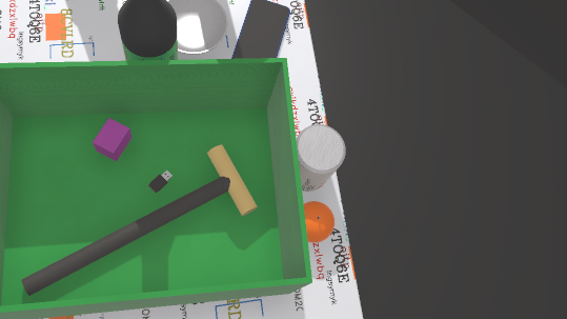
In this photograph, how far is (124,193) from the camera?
86.2cm

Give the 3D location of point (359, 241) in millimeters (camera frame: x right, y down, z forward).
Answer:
(210, 225, 1603)

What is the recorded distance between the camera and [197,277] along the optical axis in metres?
0.84

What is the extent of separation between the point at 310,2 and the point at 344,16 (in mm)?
116

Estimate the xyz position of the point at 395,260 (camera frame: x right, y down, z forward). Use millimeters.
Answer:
(308, 277, 1603)

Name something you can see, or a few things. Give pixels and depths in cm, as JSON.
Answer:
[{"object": "bowl", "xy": [198, 22], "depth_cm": 96.3}, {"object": "block", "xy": [113, 139], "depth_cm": 83.9}, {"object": "bottle", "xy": [146, 17], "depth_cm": 70.7}, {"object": "USB stick", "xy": [160, 181], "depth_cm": 86.8}]

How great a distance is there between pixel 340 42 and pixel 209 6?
880 millimetres

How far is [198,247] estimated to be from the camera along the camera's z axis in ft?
2.81

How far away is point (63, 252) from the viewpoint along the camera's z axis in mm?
825

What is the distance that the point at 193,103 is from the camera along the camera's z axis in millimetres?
888

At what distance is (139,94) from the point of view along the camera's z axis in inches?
32.85

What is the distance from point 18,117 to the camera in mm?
870

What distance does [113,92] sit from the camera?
818 mm

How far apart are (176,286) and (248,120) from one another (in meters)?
0.28

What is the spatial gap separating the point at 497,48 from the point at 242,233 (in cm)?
134.2
